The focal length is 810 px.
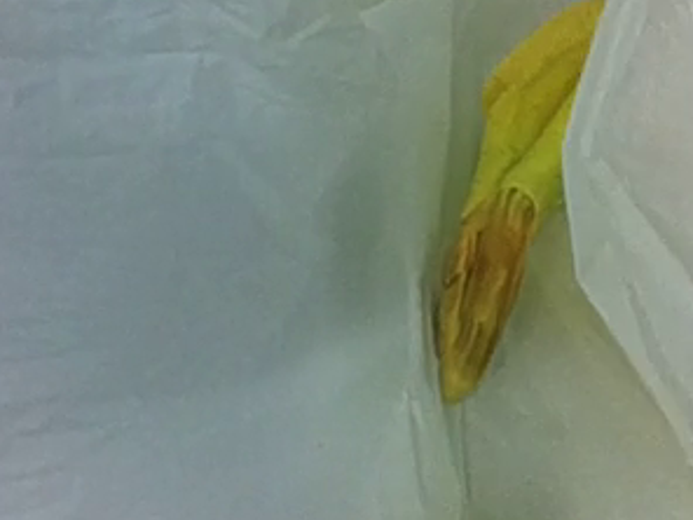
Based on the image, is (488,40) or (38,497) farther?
(488,40)

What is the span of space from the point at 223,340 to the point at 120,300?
0.099 ft

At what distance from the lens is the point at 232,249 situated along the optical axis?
0.721 feet

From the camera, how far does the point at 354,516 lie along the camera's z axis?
0.193 meters

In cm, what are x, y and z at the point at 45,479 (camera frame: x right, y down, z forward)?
(-7.5, 5.7, 19.0)

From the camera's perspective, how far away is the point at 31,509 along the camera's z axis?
186 mm

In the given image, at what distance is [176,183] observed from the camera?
0.744 feet

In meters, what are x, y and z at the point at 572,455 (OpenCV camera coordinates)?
(0.060, 0.051, 0.203)

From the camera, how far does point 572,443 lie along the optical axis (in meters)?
0.205

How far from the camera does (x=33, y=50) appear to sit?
0.239 meters

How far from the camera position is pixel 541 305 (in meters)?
0.220

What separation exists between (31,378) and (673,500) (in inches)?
6.85

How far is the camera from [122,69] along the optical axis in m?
0.242

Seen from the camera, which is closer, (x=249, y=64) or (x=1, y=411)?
(x=1, y=411)

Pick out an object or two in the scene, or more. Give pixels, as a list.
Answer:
- yellow banana (506, 193)

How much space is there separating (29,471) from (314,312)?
0.282 ft

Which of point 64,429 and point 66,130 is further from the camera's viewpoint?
point 66,130

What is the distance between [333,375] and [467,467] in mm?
42
